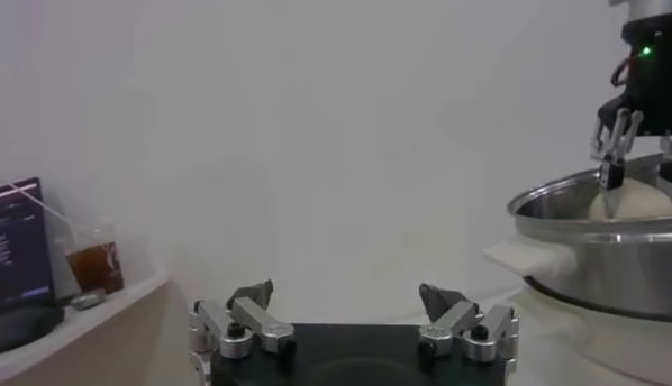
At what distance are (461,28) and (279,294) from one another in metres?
0.605

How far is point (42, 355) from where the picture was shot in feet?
1.419

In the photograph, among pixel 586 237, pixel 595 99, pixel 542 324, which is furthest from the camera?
pixel 595 99

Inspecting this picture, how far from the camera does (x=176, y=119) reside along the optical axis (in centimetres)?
70.7

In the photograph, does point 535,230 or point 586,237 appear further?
point 535,230

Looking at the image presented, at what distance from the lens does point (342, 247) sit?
2.346 feet

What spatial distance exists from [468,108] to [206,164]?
504 millimetres

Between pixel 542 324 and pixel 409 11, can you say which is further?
pixel 409 11

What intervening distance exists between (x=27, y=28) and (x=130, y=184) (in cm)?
35.2

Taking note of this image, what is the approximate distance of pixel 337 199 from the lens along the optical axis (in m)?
0.707

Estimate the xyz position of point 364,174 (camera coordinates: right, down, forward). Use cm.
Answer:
(5.4, -3.5, 70.1)

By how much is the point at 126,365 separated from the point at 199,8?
2.407 ft

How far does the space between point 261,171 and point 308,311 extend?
0.955 feet

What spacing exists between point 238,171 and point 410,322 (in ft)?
1.423

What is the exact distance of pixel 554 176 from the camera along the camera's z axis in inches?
26.92

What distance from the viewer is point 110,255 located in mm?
648

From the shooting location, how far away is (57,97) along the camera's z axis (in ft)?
2.333

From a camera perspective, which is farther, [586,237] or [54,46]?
[54,46]

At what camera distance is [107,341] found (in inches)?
29.66

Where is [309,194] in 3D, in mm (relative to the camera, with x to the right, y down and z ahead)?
(-51, 4, 709)

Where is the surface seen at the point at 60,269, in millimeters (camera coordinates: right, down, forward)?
(-535, 149, 703)

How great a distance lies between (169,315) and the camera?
2.445ft

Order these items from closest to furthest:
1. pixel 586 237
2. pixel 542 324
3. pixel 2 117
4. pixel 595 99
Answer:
pixel 586 237
pixel 542 324
pixel 595 99
pixel 2 117
